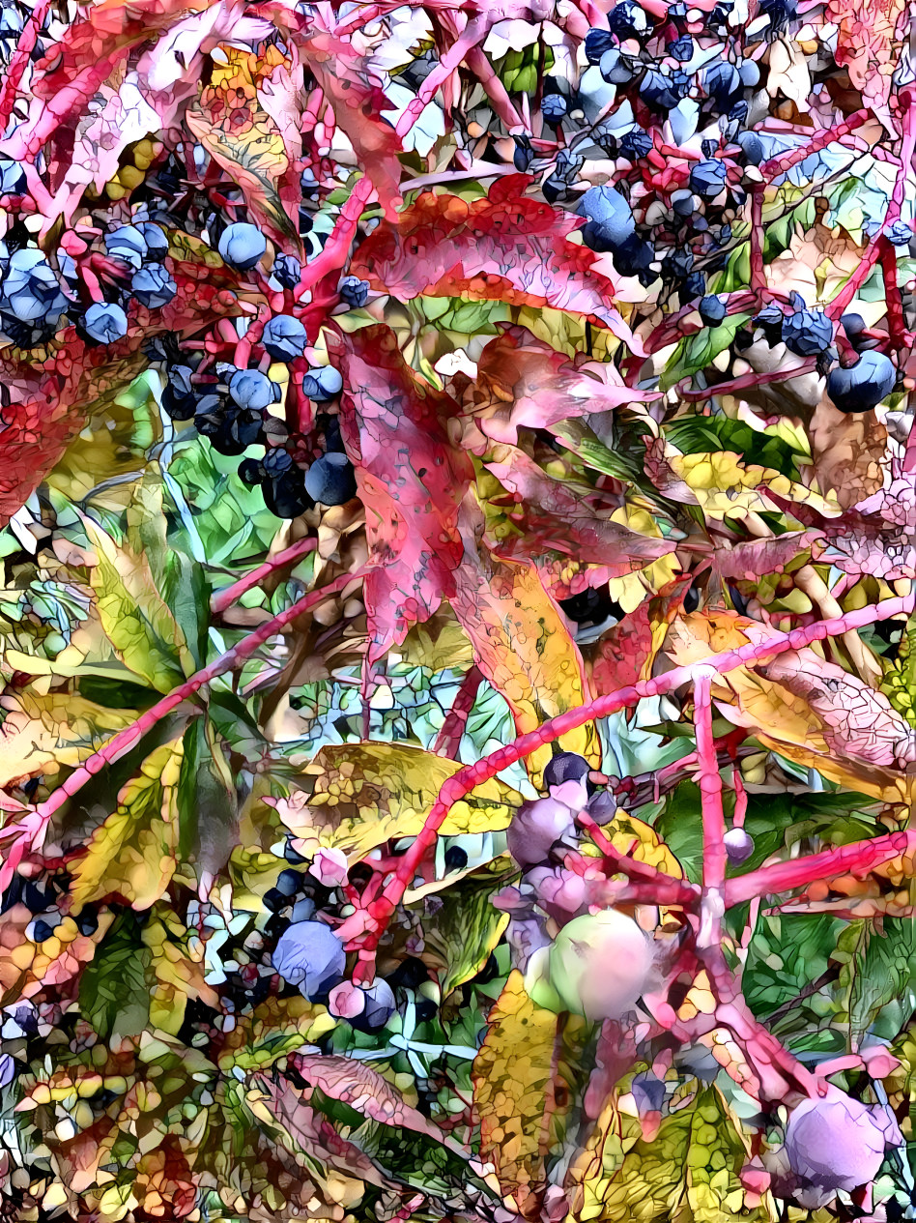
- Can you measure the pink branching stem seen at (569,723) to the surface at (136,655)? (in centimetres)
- 4.7 centimetres
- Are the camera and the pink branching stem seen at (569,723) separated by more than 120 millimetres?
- yep
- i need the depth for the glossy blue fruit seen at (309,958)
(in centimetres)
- 17.1 centimetres
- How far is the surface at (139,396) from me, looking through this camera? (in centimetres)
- 18.1 centimetres
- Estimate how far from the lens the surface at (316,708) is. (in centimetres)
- 18.0 centimetres
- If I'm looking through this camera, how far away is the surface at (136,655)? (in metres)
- 0.181 metres
